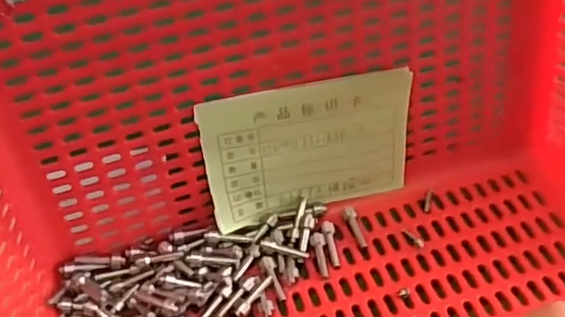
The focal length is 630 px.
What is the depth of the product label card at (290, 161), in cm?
29.1
